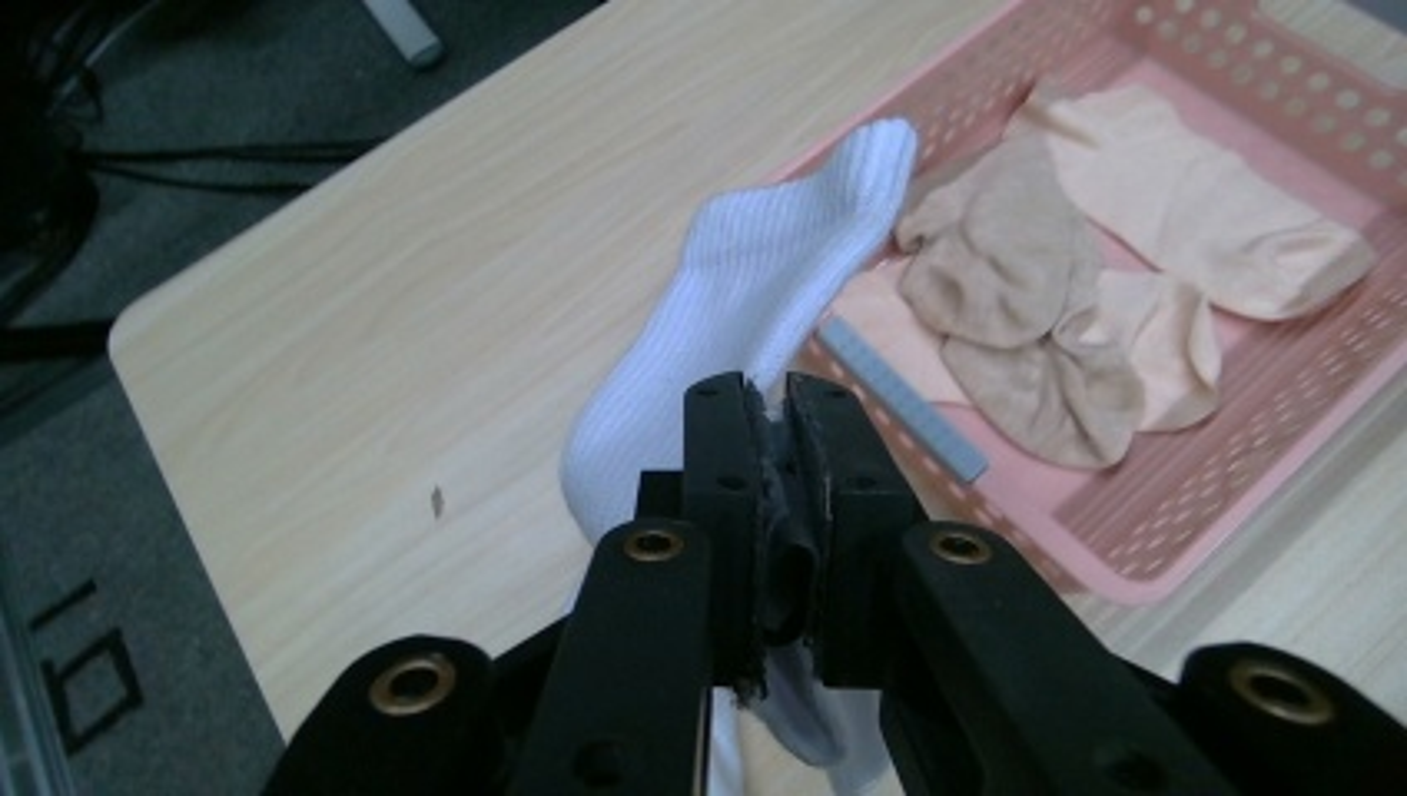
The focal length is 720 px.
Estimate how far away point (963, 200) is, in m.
0.358
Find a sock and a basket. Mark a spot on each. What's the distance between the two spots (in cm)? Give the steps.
Sock: at (1166, 190), depth ≈ 37.0 cm
Basket: at (1116, 529), depth ≈ 31.3 cm
Difference across the image ≈ 17.5 cm
Depth difference = 37.0 − 31.3 = 5.7 cm
Distance = √(difference across the image² + depth difference²) = √(17.5² + 5.7²) = 18.4 cm
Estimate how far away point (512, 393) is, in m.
0.372
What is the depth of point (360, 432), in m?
0.372
